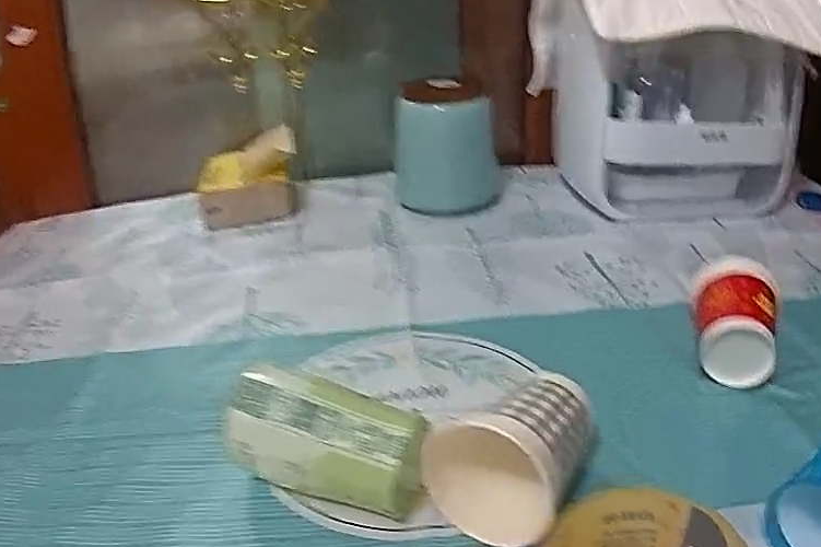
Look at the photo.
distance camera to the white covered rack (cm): 65.4
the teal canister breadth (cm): 10.7
